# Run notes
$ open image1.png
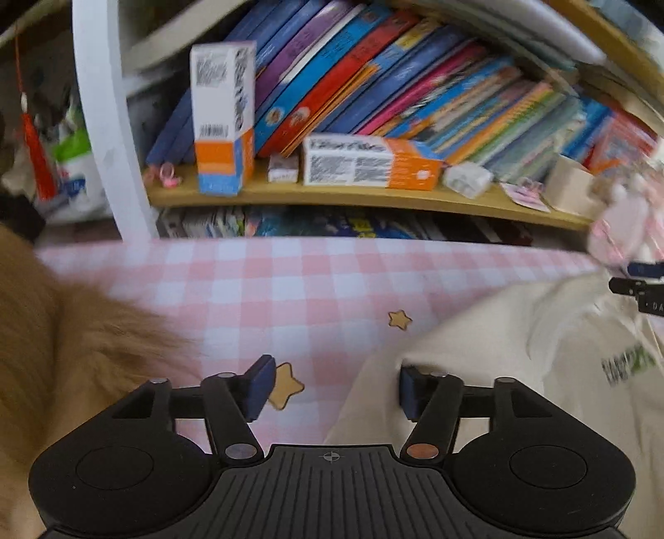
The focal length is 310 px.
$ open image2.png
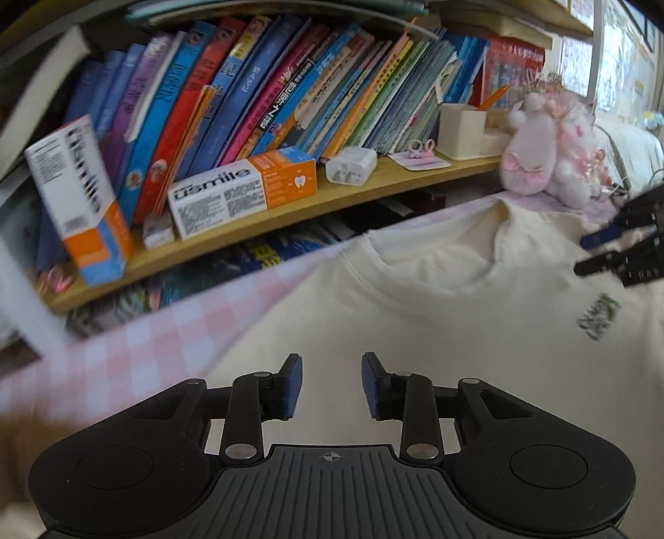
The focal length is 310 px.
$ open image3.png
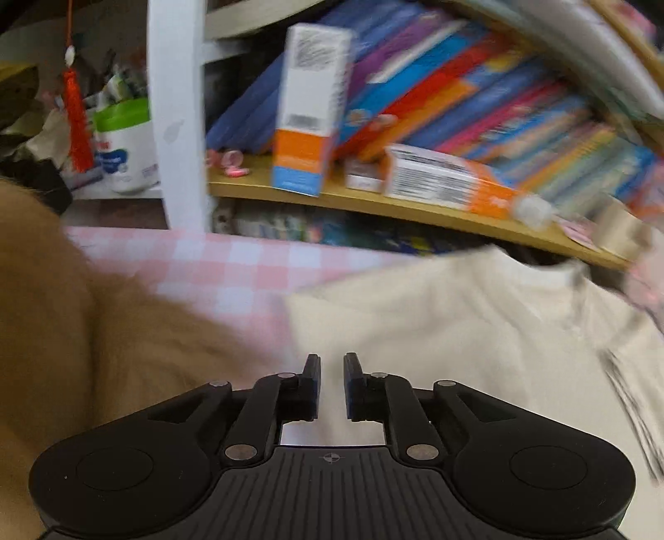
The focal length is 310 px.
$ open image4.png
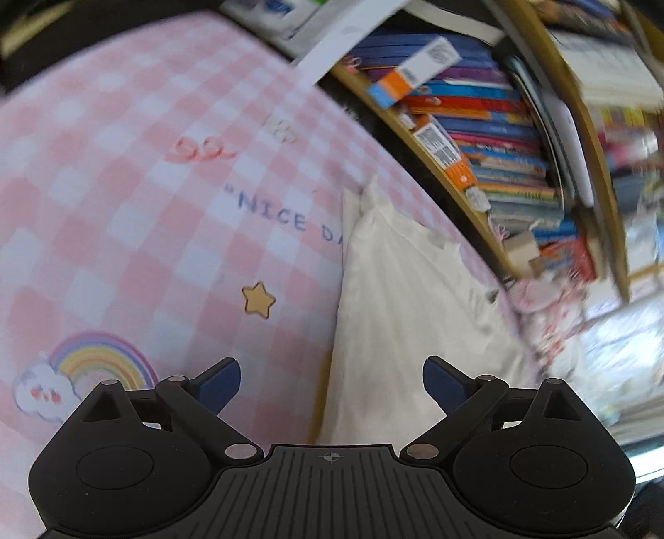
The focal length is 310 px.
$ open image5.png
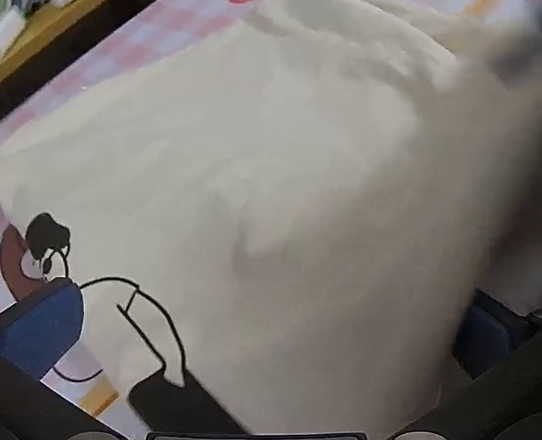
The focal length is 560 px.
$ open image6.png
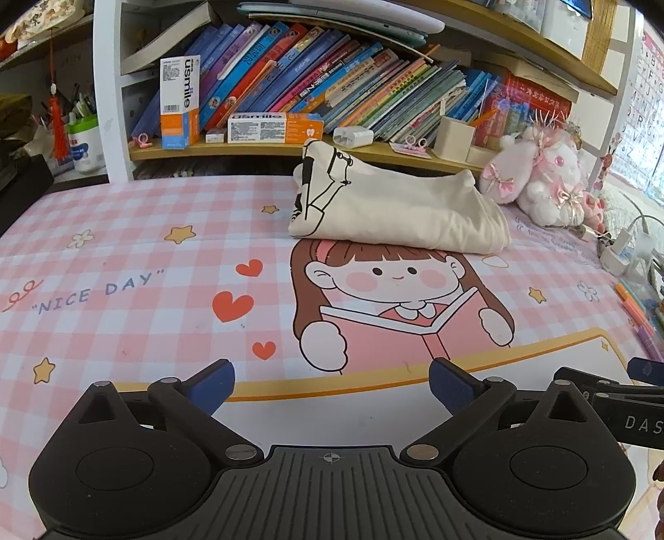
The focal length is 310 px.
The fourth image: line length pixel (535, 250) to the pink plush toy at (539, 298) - 110 millimeters
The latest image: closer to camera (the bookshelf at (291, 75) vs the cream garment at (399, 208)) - the cream garment
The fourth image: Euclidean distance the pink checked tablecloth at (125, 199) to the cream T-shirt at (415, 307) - 289 millimeters
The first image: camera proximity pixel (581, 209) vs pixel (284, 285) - pixel (284, 285)
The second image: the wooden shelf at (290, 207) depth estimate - 298 millimeters
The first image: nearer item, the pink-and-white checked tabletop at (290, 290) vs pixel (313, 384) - pixel (313, 384)
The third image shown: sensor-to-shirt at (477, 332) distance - 232 millimeters
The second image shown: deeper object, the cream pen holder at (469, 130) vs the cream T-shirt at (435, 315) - the cream pen holder
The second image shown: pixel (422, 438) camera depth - 64 millimeters
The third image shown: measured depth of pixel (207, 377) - 158 millimeters
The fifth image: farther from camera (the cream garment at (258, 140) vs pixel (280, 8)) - pixel (280, 8)
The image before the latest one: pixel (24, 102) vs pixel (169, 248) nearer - pixel (169, 248)
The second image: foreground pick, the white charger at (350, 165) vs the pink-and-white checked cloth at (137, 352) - the pink-and-white checked cloth
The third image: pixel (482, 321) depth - 242 millimeters
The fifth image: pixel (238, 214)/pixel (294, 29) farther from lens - pixel (294, 29)
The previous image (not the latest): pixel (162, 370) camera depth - 206 millimeters
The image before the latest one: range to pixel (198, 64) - 348 millimeters
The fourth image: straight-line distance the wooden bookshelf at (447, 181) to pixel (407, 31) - 270 millimeters
